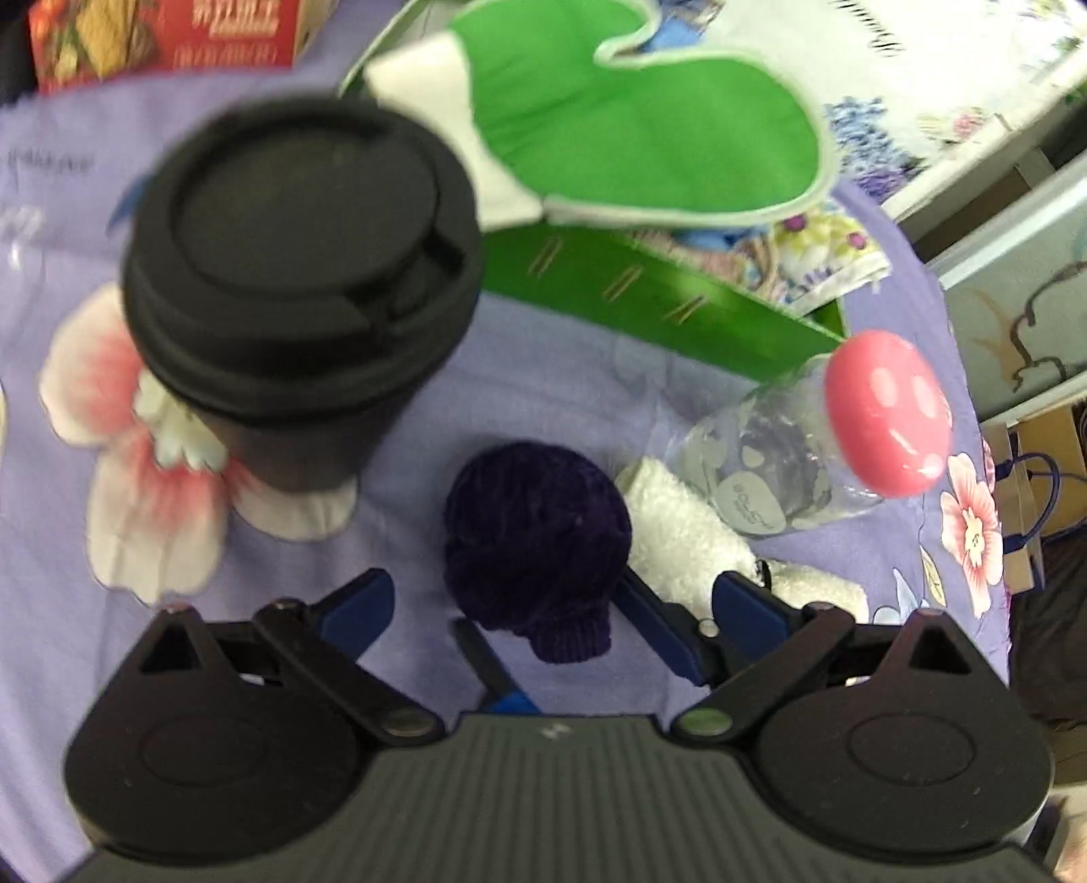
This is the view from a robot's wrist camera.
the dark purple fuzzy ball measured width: 6.2 centimeters
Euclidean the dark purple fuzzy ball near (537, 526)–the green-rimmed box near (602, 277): 11.7 centimeters
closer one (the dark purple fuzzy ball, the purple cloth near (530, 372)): the dark purple fuzzy ball
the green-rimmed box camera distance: 21.4 centimeters
